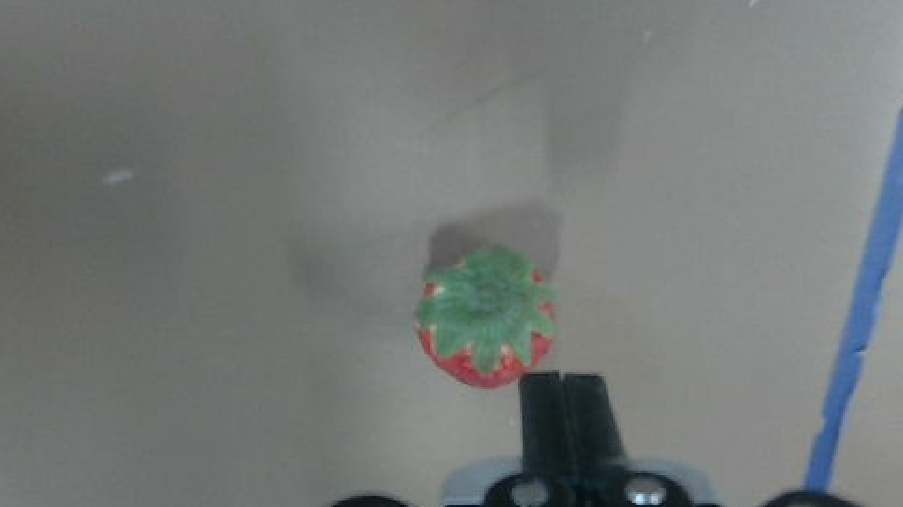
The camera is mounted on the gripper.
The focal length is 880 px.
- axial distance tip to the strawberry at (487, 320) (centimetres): 5
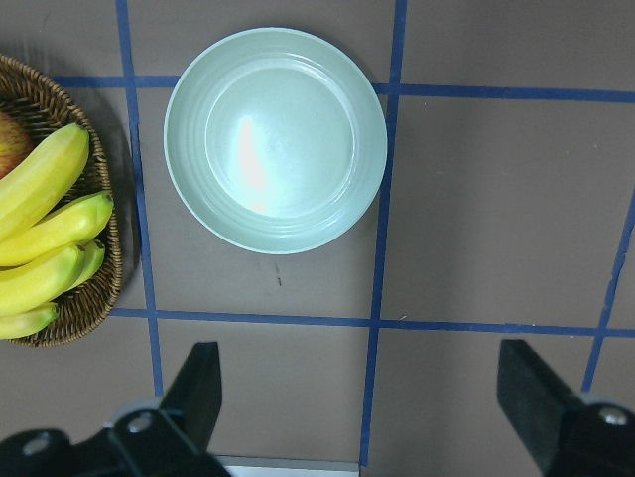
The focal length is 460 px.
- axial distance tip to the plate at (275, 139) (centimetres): 28
